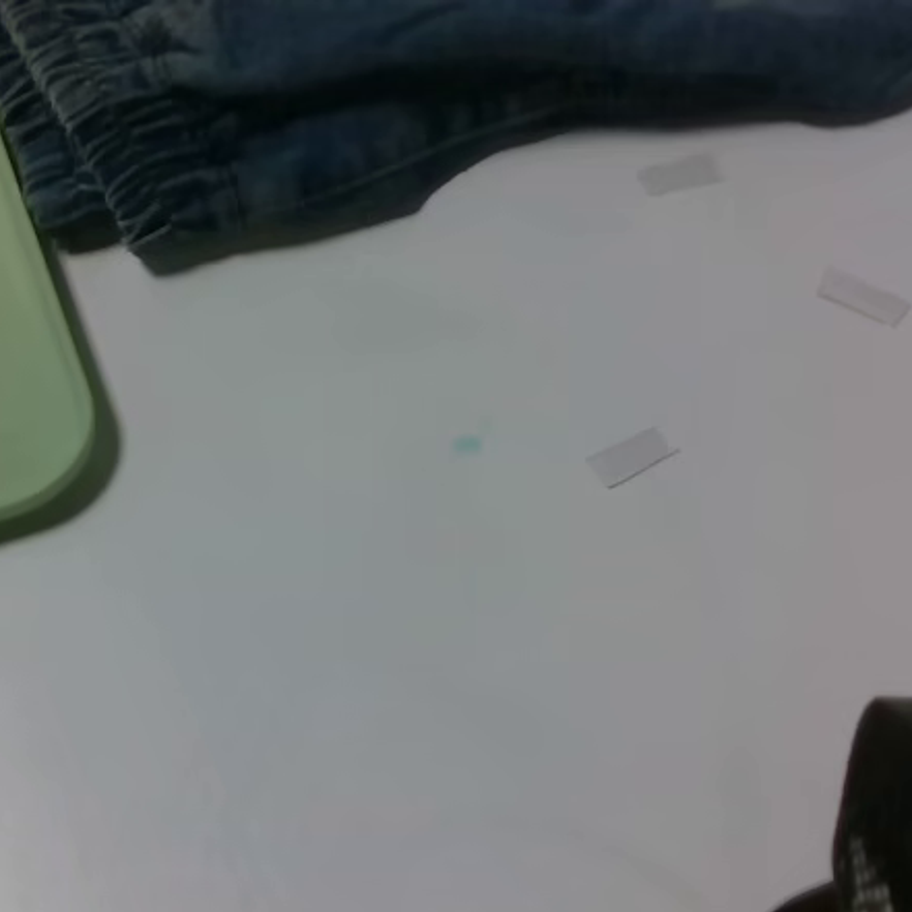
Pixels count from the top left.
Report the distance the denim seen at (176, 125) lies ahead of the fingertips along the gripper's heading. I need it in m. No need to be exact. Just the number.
0.30
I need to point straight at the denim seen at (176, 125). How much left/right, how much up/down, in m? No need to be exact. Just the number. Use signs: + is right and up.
(-0.04, +0.03)
